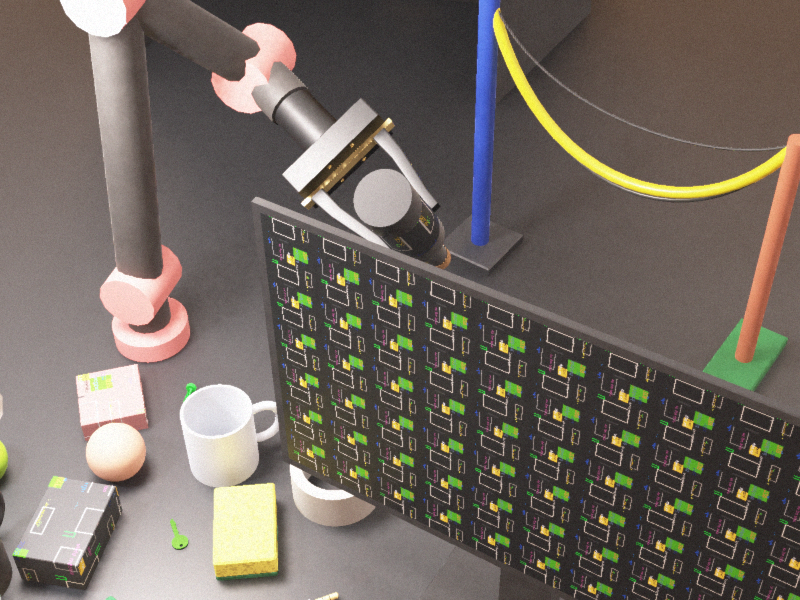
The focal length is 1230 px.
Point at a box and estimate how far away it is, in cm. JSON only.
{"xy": [68, 533], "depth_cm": 130.7}
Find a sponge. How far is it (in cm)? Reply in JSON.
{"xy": [245, 532], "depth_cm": 132.1}
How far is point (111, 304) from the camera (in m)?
1.503
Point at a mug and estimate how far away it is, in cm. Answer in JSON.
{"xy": [218, 419], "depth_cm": 144.1}
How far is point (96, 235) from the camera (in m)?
1.737
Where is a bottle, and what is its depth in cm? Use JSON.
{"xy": [401, 217], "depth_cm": 120.0}
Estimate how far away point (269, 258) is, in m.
1.080
